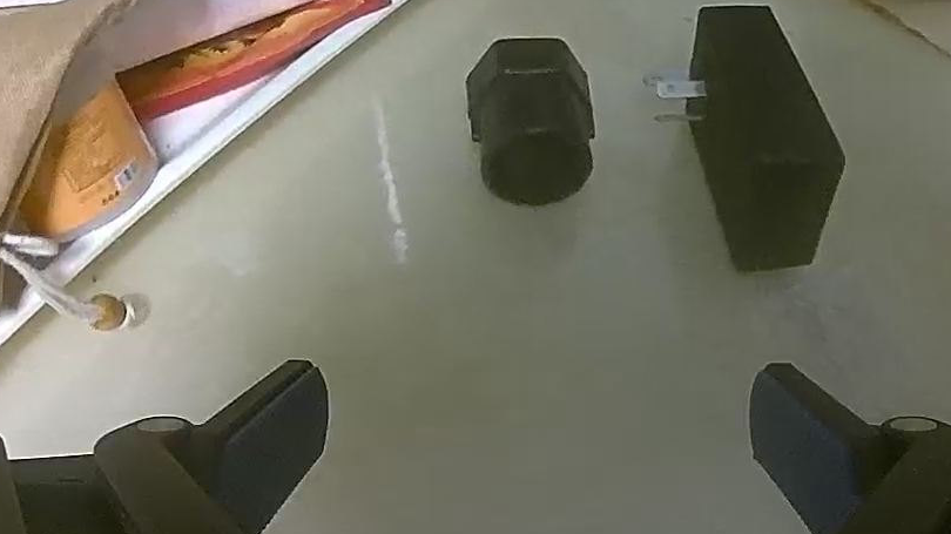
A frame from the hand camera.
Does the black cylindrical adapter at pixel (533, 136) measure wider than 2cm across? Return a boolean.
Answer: True
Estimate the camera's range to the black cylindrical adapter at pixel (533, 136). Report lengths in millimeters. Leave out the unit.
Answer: 288
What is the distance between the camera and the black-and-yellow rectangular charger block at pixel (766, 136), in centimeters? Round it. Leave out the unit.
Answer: 26
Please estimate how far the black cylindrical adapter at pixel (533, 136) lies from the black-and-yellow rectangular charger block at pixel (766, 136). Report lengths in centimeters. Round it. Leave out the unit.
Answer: 8
